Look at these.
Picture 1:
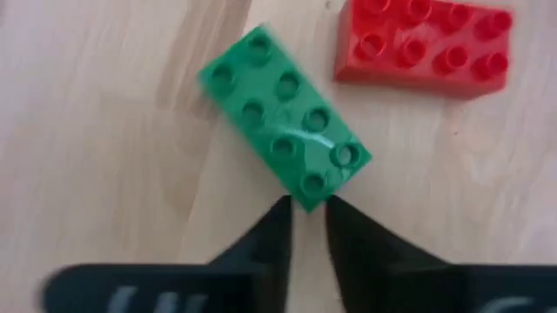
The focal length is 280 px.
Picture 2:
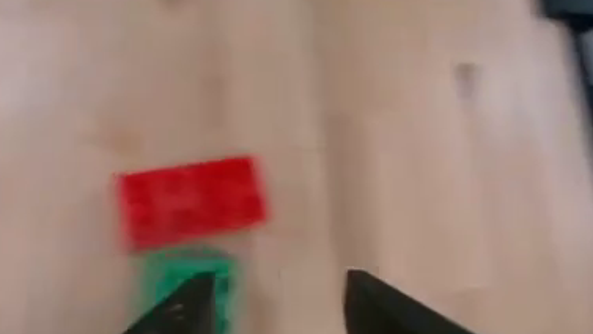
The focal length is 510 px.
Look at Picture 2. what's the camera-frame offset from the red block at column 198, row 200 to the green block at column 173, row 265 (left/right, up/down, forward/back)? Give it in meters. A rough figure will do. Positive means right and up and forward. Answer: [-0.01, -0.03, 0.01]
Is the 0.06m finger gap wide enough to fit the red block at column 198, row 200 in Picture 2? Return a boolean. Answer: True
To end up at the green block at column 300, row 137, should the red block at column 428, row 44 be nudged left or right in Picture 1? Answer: left
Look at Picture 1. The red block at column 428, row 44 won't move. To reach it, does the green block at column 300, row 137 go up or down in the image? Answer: up
